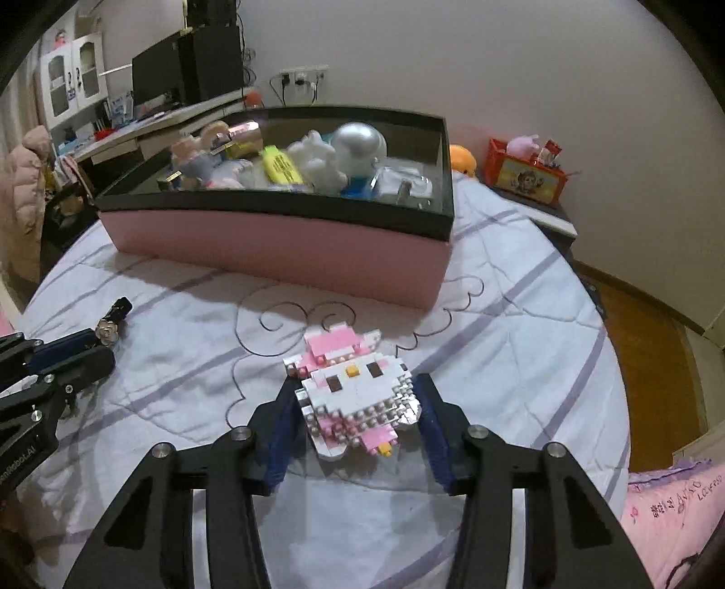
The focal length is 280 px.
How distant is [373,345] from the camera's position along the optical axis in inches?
4.71

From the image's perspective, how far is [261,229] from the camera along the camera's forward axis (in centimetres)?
13.3

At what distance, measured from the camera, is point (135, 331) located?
0.438 feet

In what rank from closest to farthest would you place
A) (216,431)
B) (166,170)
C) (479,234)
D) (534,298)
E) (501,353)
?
(216,431), (501,353), (534,298), (479,234), (166,170)

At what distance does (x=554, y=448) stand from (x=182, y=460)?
113 millimetres

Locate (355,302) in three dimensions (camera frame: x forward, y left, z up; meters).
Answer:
(0.150, 0.000, 0.004)

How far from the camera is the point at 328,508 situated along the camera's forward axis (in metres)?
0.086

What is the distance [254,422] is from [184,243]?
0.135m

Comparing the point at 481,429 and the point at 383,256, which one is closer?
the point at 481,429

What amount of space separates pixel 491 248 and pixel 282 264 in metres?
0.143

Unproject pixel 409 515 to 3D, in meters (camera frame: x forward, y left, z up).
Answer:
(0.083, -0.020, -0.077)

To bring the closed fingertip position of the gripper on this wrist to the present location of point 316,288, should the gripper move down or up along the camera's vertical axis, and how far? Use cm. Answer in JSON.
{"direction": "up", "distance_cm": 4.9}

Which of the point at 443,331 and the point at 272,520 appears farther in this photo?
the point at 443,331

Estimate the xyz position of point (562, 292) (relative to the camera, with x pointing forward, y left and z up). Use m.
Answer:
(0.157, -0.144, 0.012)

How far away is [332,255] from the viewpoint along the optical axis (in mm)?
136

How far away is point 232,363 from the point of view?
12.5 centimetres

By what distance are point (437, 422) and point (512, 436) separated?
0.050 metres

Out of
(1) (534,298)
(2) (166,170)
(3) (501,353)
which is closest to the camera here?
(3) (501,353)

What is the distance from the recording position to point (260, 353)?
0.129 meters

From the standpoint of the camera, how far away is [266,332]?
5.38 inches

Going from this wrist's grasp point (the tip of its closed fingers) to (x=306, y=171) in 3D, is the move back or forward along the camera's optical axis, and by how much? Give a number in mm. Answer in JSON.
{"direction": "forward", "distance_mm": 40}

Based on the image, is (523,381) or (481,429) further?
(523,381)

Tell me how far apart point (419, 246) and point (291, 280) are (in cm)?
7.6

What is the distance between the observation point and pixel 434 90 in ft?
2.816

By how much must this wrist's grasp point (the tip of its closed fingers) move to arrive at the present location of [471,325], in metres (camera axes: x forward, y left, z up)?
(0.011, -0.060, 0.029)

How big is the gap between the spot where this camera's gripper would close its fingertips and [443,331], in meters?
0.051

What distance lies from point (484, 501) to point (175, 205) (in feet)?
0.638
